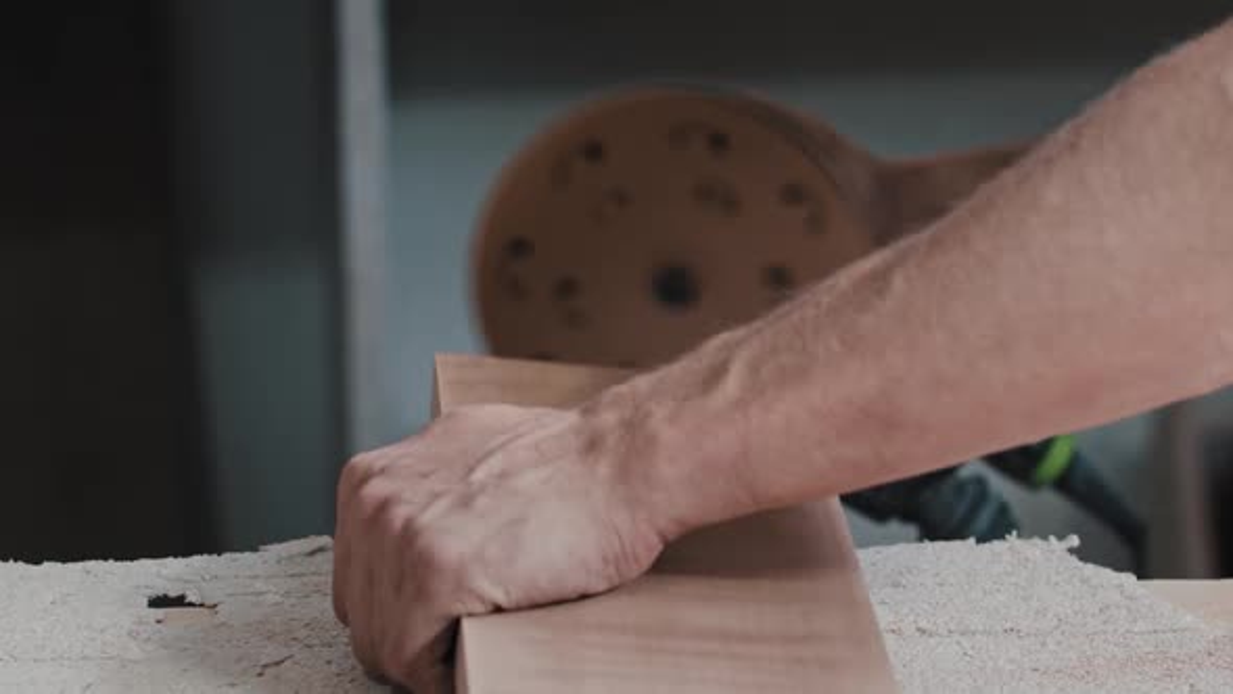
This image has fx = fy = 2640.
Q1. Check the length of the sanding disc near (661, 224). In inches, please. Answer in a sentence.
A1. From one end to the other, the sanding disc near (661, 224) is roughly 5.8 in.

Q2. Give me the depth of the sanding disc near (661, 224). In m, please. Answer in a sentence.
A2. From the lens, the sanding disc near (661, 224) is about 0.966 m away.

